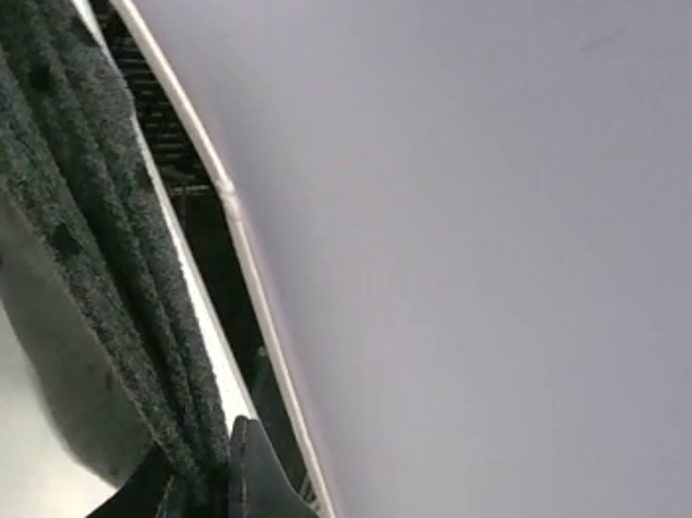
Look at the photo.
I'd like the distance from the camera to the spot at pixel (677,509).
The estimated depth of the spot at pixel (677,509) from the camera is 483 millimeters.
which is deeper the spot at pixel (568,463) or the spot at pixel (324,459)
Checking the spot at pixel (568,463) against the spot at pixel (324,459), the farther from the camera turns out to be the spot at pixel (324,459).
Find the distance between the spot at pixel (570,150) and the camera.
The camera sees the spot at pixel (570,150) at a depth of 463 millimeters.
What depth does the camera see the spot at pixel (450,160) at?
Relative to the camera, the spot at pixel (450,160) sits at a depth of 509 millimeters.
How much distance separates the camera from the spot at pixel (515,38)?
Along the camera's viewing axis, the spot at pixel (515,38) is 464 millimeters out.
So how far away from us is the spot at pixel (487,235) in this picture?
The range from the camera to the spot at pixel (487,235) is 508 millimeters.
